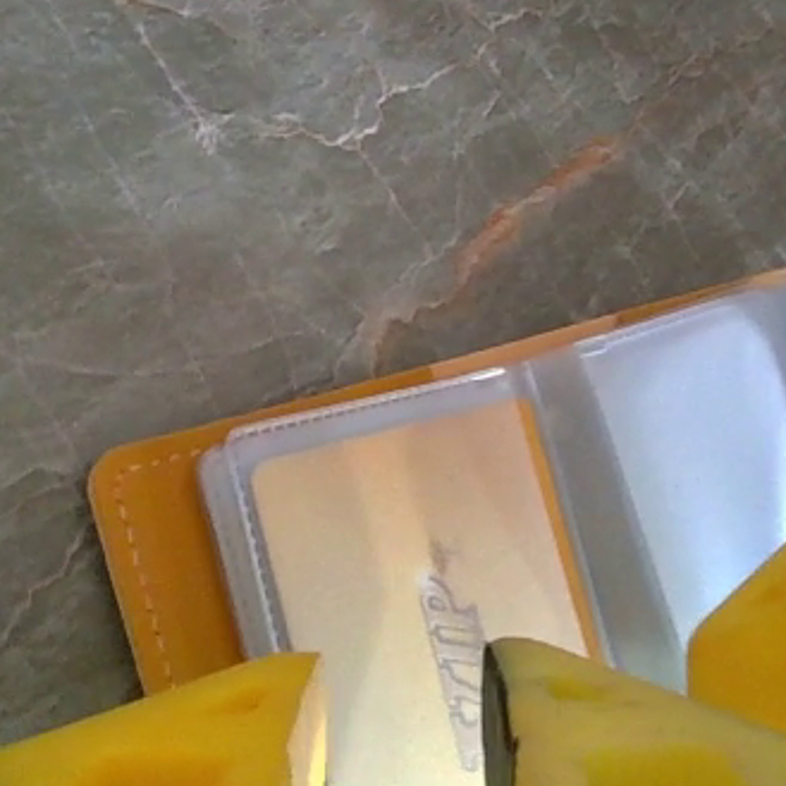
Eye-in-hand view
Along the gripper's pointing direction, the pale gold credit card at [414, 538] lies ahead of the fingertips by 1.8 in.
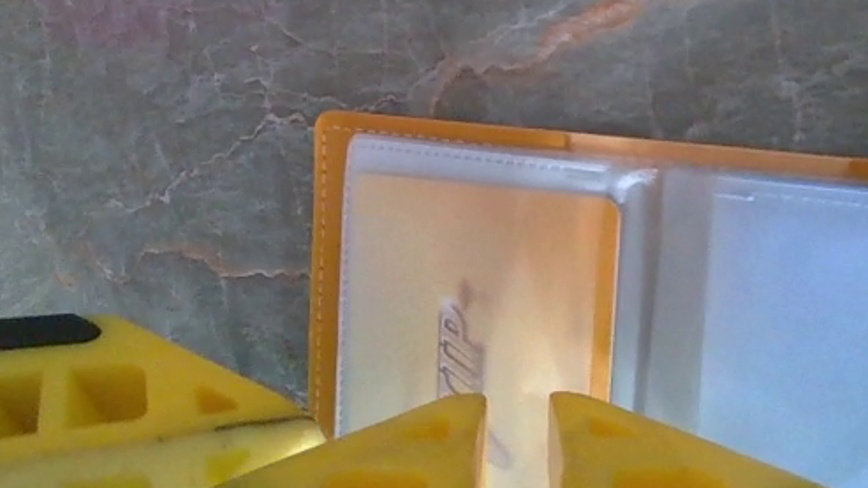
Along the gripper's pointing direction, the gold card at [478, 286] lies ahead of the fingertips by 1.4 in.
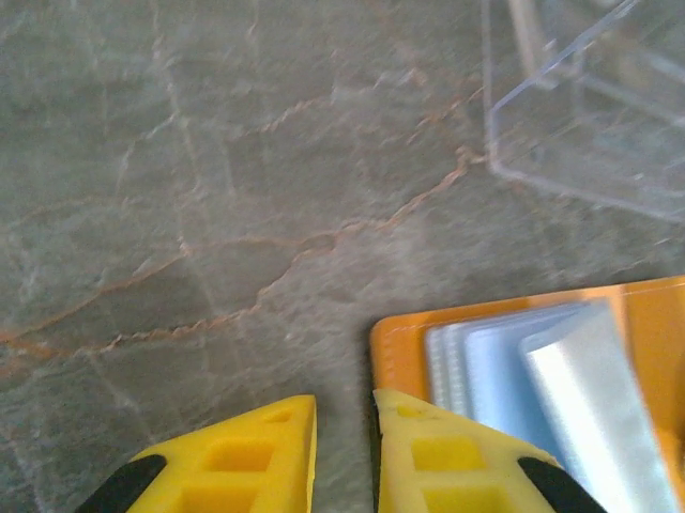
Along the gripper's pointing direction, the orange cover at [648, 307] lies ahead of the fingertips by 2.5 in.
